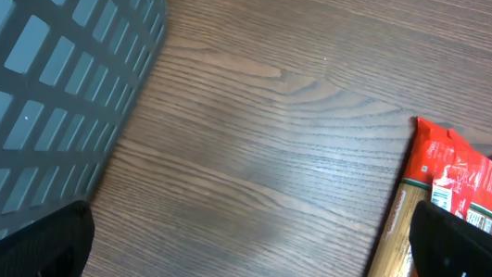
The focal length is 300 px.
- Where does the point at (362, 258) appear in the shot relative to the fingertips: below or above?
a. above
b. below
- b. below
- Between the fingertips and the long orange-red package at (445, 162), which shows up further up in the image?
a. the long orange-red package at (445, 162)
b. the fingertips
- a. the long orange-red package at (445, 162)
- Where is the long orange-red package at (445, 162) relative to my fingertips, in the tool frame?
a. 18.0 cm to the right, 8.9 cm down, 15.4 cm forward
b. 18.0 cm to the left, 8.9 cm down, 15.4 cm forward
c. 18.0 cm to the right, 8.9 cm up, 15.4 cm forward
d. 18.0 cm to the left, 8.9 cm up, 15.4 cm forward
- a. 18.0 cm to the right, 8.9 cm down, 15.4 cm forward
